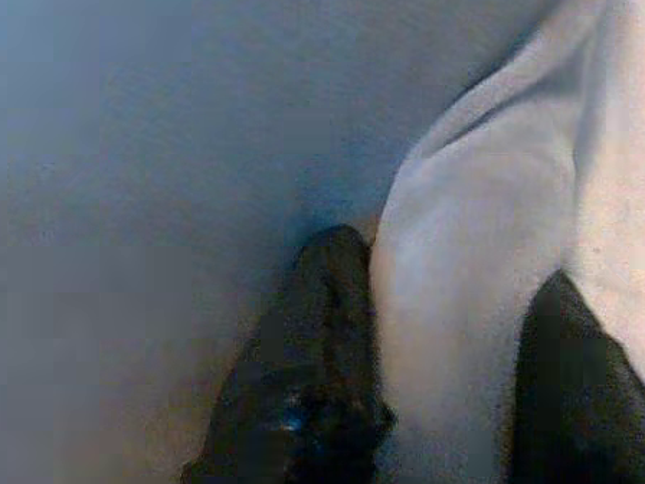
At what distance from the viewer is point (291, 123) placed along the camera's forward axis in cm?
8.6

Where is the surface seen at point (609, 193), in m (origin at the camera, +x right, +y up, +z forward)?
(0.051, 0.008, 0.098)

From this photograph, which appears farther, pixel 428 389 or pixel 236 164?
pixel 236 164

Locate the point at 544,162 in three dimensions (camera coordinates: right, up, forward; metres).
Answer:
(0.033, 0.012, 0.083)

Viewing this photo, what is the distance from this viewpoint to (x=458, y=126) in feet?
0.276

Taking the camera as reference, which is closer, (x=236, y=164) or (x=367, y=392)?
(x=367, y=392)

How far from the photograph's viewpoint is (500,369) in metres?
0.065

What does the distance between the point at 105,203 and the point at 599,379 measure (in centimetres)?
6.6

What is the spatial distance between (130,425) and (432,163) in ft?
0.182

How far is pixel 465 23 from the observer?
0.279 ft

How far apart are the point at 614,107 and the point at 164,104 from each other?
7.8cm

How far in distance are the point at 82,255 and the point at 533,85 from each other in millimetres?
71

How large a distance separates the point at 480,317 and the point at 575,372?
0.039ft

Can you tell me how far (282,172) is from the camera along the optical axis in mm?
88

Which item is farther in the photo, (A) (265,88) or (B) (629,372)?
(A) (265,88)

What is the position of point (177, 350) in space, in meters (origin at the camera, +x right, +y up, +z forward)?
(-0.020, -0.015, 0.085)

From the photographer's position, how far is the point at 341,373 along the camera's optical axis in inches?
2.41

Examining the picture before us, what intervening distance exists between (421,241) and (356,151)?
0.86 inches

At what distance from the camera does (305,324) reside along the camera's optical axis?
0.221 ft

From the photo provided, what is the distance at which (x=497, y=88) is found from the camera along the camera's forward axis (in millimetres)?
85

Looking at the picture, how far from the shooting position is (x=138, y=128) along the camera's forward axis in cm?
8.1
